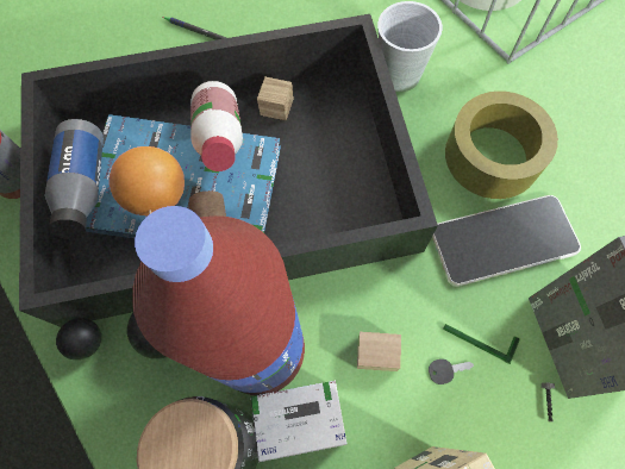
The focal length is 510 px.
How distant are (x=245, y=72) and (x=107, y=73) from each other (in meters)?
0.149

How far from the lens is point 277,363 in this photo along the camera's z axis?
0.369 meters

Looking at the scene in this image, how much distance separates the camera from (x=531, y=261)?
1.725ft

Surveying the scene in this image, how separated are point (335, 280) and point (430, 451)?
184 mm

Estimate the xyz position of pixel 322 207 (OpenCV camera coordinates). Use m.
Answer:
(0.011, -0.029, 0.560)

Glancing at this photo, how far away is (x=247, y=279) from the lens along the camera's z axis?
0.261m

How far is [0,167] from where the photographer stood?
0.527m

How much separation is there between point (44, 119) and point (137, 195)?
0.563 feet

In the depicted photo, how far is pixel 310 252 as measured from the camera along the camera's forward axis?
47.0cm

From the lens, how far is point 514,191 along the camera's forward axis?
54.5 centimetres

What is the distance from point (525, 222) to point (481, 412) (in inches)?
7.97

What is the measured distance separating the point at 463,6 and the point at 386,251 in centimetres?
36.9

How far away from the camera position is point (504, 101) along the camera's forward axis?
1.805 feet

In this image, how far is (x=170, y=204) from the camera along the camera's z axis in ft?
1.633

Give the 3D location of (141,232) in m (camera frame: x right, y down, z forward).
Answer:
(-0.073, -0.001, 0.222)

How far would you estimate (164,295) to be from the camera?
0.245 meters

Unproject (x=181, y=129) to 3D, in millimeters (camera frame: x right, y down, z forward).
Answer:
(-143, -115, 562)
